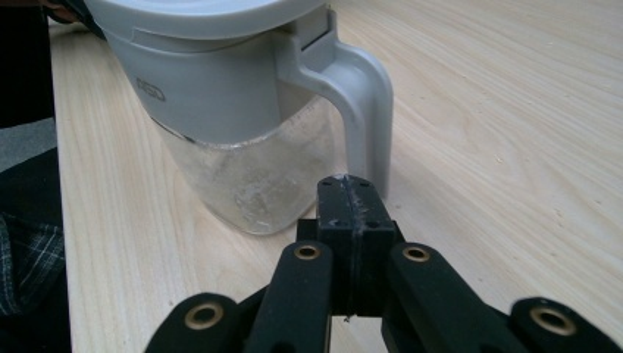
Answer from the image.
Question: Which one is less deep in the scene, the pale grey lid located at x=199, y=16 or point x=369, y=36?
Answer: The pale grey lid located at x=199, y=16, by the look of it.

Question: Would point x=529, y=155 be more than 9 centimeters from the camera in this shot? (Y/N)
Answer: Y

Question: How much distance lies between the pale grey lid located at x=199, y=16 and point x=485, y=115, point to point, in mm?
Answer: Roughly 204 millimeters in a straight line.

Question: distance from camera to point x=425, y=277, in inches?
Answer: Depth: 2.4 inches.

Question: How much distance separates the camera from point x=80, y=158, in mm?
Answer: Roughly 215 millimeters.

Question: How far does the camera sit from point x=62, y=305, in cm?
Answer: Somewhere near 26.6 centimeters.

